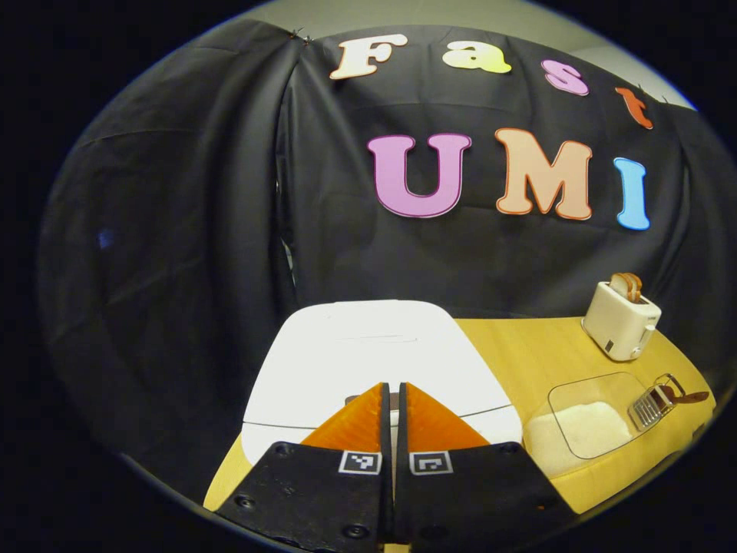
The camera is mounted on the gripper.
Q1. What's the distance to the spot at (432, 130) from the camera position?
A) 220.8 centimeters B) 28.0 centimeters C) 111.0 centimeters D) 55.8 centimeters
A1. D) 55.8 centimeters

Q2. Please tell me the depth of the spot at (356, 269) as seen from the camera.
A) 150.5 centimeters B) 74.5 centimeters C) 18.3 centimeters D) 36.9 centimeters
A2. B) 74.5 centimeters

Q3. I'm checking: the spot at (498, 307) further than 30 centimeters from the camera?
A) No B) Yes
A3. B) Yes

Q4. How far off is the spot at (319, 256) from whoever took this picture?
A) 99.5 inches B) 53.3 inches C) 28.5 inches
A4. C) 28.5 inches

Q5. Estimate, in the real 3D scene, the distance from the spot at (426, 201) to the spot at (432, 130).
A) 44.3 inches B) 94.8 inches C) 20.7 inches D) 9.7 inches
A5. D) 9.7 inches

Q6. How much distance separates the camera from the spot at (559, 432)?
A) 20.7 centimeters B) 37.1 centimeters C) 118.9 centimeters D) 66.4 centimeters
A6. A) 20.7 centimeters

